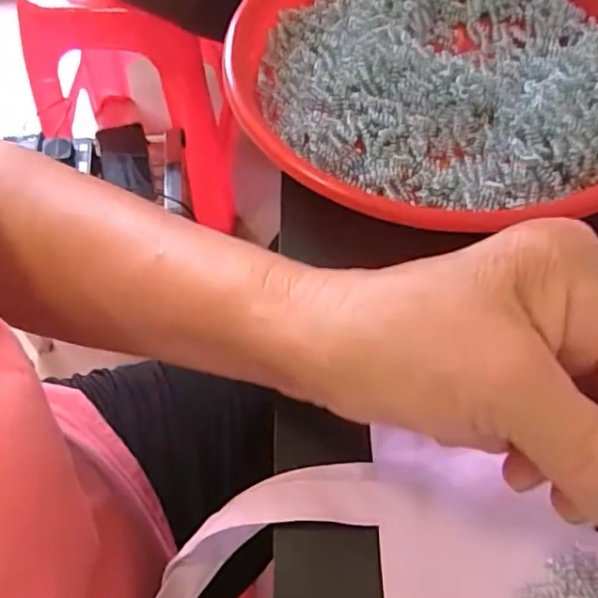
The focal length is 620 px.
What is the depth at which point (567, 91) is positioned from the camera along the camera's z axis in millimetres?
359

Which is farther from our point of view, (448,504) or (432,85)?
(432,85)

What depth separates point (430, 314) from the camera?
0.180 metres

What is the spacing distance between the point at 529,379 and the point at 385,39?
267 mm

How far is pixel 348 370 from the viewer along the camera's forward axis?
19.1 centimetres

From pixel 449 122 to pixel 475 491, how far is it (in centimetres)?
20.0

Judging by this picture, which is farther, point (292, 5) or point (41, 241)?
point (292, 5)

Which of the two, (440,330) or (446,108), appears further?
(446,108)

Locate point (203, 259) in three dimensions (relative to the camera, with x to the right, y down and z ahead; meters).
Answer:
(-0.036, -0.015, 0.232)

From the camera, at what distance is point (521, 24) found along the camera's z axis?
404mm

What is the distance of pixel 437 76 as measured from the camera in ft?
1.192

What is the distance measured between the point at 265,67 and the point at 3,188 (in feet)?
0.571

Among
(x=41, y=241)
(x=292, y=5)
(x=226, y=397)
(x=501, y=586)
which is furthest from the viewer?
(x=226, y=397)

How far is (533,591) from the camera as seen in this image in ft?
0.774

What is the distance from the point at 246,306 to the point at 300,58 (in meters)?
0.223

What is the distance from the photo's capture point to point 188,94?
1.081 metres

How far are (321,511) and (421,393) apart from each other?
8.5 cm

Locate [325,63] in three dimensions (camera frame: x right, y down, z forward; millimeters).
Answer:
(14, -135, 373)

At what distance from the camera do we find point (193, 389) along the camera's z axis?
478mm

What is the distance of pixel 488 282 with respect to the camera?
181 mm

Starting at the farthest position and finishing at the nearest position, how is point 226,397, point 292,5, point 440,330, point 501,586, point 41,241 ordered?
point 226,397 > point 292,5 > point 41,241 > point 501,586 > point 440,330

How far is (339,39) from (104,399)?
0.303 m

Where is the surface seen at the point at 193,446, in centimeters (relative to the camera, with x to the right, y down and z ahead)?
(-8.0, 11.1, 45.5)
